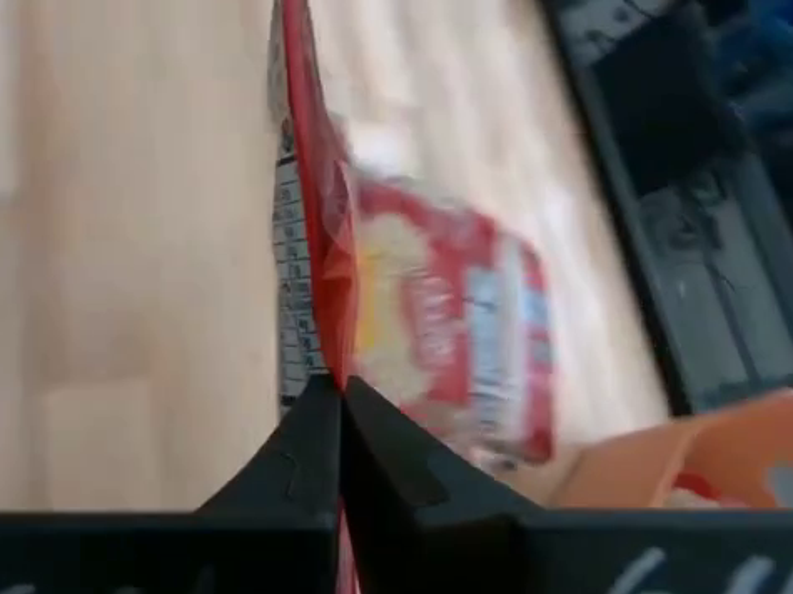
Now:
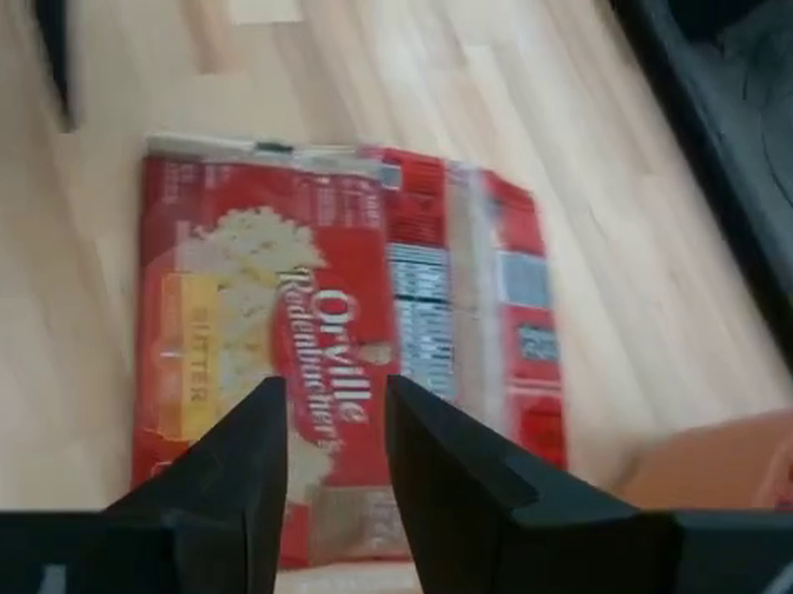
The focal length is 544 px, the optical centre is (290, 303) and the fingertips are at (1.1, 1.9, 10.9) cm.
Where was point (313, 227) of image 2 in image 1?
[428, 236]
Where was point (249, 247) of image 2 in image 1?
[393, 237]
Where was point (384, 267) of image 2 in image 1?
[463, 275]
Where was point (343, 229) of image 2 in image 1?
[444, 243]
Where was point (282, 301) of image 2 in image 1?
[410, 276]
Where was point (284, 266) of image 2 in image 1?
[411, 255]
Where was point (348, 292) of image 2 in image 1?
[444, 282]
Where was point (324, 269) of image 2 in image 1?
[432, 264]
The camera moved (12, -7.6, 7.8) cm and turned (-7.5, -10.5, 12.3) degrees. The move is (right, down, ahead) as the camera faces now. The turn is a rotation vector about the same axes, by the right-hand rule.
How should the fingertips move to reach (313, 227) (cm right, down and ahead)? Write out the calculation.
In image 1: (428, 236)
Lens distortion: small
Without the rotation = (428, 236) rotated by (7.5, 10.5, -12.3) degrees = (518, 113)
Parallax in x = 518 − 313 = 205 px
Pixels from centre = 518 − 290 = 228 px
Depth = (focal length × move right − pixels from centre × move ahead) ÷ parallax = (544 × 12 − 228 × 7.8) ÷ 205 = (6528 − 1778.4) ÷ 205 = 4749.6 ÷ 205 = 23.2 cm
Right of the camera = (x − centre x) × depth ÷ focal length = (313 − 290) × 23.2 ÷ 544 = 1.0 cm
Down from the camera = (y − centre y) × depth ÷ focal length = (227 − 303) × 23.2 ÷ 544 = -3.2 cm
From the fingertips = (right, down, depth) − fingertips = (1.0, -3.2, 23.2) − (1.1, 1.9, 10.9) = (-0.1, -5.1, 12.3) cm
Between the fingers? no
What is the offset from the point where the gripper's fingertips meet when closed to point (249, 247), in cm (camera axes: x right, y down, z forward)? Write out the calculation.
In image 1: (393, 237)
Lens distortion: small
Without the rotation = (393, 237) rotated by (7.5, 10.5, -12.3) degrees = (479, 124)
Parallax in x = 479 − 249 = 230 px
Pixels from centre = 479 − 290 = 189 px
Depth = (focal length × move right − pixels from centre × move ahead) ÷ parallax = (544 × 12 − 189 × 7.8) ÷ 230 = (6528 − 1474.2) ÷ 230 = 5053.8 ÷ 230 = 22.0 cm
Right of the camera = (x − centre x) × depth ÷ focal length = (249 − 290) × 22.0 ÷ 544 = -1.7 cm
Down from the camera = (y − centre y) × depth ÷ focal length = (247 − 303) × 22.0 ÷ 544 = -2.3 cm
From the fingertips = (right, down, depth) − fingertips = (-1.7, -2.3, 22.0) − (1.1, 1.9, 10.9) = (-2.8, -4.2, 11.1) cm
Between the fingers? no
